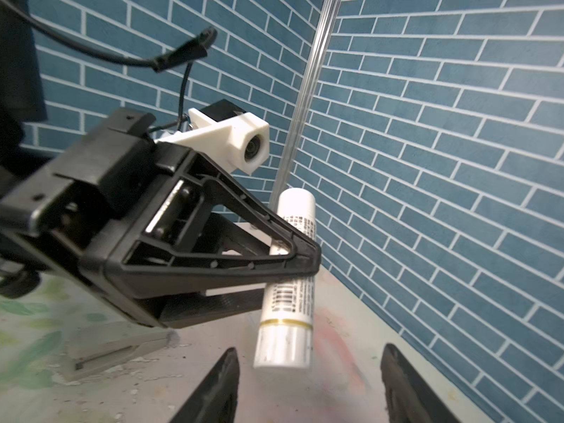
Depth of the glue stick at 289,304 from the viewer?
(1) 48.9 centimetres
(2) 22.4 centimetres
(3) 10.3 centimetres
(3)

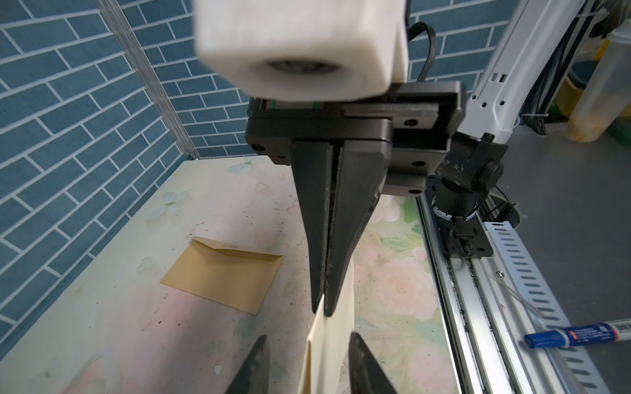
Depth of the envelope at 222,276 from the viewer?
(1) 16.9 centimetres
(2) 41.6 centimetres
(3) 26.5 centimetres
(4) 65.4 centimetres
(2)

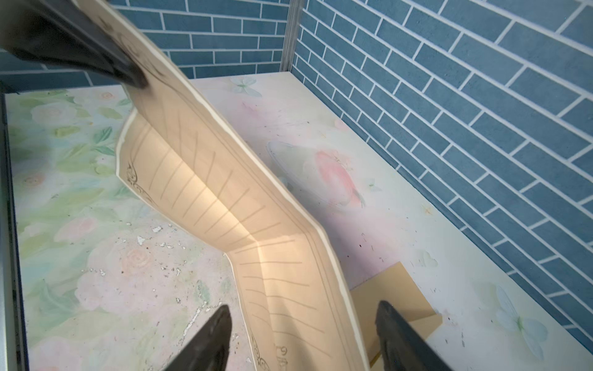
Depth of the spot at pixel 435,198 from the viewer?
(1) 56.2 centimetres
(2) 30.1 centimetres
(1)

